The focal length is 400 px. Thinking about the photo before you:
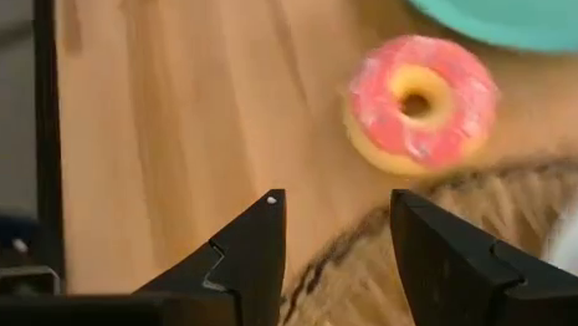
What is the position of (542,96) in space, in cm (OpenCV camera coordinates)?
(14.9, -3.9, 22.6)

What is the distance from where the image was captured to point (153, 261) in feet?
0.858

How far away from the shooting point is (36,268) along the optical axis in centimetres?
25.9

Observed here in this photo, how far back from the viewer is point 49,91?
31.7 cm

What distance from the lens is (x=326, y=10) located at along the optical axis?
0.274 meters

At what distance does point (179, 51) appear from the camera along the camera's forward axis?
29.7 centimetres

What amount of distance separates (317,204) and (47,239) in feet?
0.605

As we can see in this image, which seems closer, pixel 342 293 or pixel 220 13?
pixel 342 293

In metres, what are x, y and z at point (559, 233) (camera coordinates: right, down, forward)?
(0.129, 0.033, 0.186)

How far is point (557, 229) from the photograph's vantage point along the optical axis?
0.667 feet

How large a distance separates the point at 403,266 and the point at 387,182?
148 millimetres

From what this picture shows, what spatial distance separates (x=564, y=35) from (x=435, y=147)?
10.7 cm

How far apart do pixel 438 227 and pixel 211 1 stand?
0.895 feet

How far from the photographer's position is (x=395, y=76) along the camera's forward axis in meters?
0.222

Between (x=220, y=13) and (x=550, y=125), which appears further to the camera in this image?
(x=220, y=13)

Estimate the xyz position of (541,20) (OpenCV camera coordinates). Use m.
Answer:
(0.153, -0.086, 0.231)

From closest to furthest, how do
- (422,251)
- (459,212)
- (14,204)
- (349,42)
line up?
(422,251) < (459,212) < (349,42) < (14,204)

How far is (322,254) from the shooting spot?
23.6 cm

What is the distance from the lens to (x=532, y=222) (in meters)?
0.208

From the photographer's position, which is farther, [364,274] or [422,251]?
[364,274]

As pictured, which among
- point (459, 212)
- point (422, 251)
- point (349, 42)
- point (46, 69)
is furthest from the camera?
point (46, 69)

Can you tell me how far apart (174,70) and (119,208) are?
10.4 cm

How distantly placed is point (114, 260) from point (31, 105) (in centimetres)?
14.6
